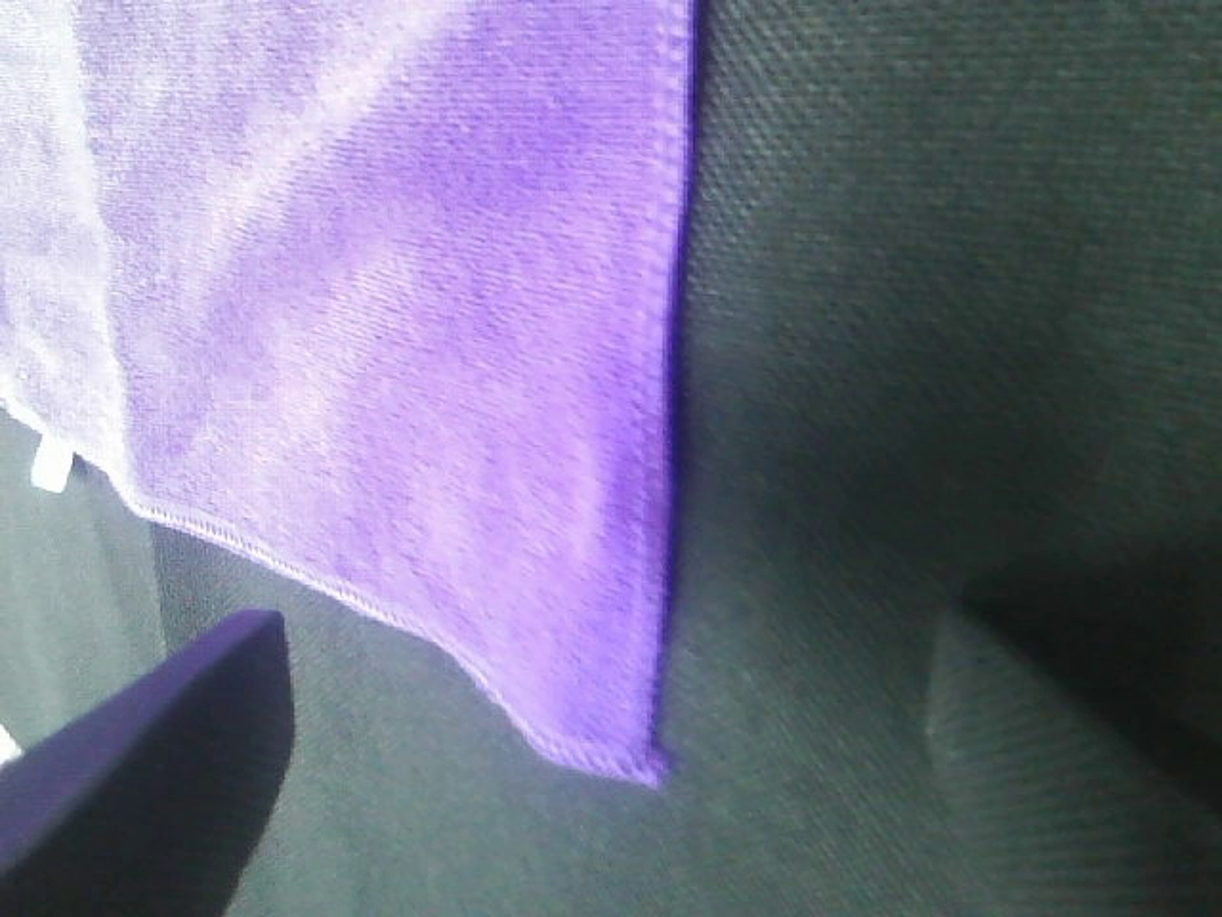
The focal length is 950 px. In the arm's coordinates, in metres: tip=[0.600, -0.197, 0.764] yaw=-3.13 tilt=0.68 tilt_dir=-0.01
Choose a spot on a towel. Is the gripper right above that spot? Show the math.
Towel: at (337, 253)
Spot straight below the gripper: (698, 609)
Offset right in the picture ~ -0.077 m
Offset up in the picture ~ 0.041 m
Picture right, in the arm's axes = (cos(yaw), sin(yaw)) = (cos(-3.13), sin(-3.13)) = (-1.000, -0.012)
Picture up, in the arm's axes = (-sin(yaw), cos(yaw)) = (0.012, -1.000)
Move = offset right * picture right + offset up * picture up = -0.077 * (-1.000, -0.012) + 0.041 * (0.012, -1.000) = (0.077, -0.040) m
Goal = tip + move = (0.600, -0.197) + (0.077, -0.040) = (0.677, -0.237) m
Length of the move = sqrt(0.077**2 + (-0.040)**2) = 0.087 m
Lined up (within 0.02 m)? 0.087 >= 0.02, so no
